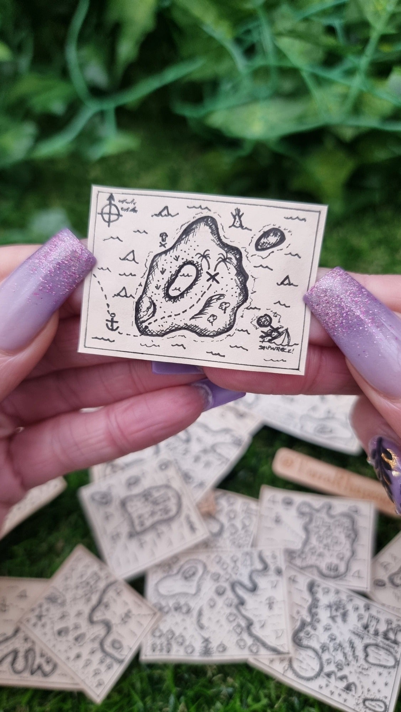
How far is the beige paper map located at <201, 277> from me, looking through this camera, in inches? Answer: 6.5 inches
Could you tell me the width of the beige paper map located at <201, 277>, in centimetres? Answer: 5.3 centimetres
